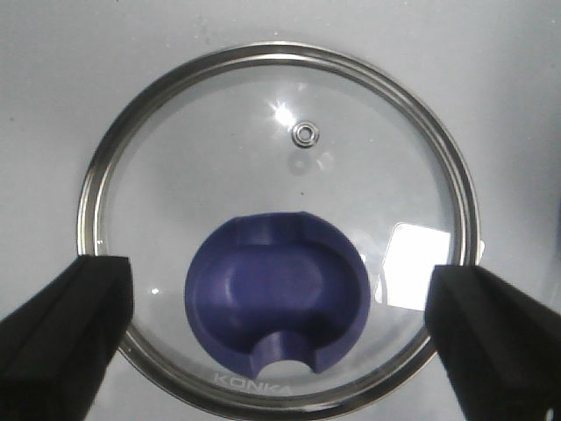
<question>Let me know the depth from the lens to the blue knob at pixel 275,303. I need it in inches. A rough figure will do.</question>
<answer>6 in or so.</answer>
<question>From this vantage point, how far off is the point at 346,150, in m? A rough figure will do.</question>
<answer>0.19 m or so.</answer>
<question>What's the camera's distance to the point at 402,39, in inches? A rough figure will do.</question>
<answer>It's about 7 in away.</answer>
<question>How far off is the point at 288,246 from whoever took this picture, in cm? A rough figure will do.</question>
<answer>15 cm, roughly.</answer>
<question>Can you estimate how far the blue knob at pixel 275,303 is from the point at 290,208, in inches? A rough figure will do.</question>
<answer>About 2 in.</answer>
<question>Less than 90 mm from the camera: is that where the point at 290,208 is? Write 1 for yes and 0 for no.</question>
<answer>0</answer>
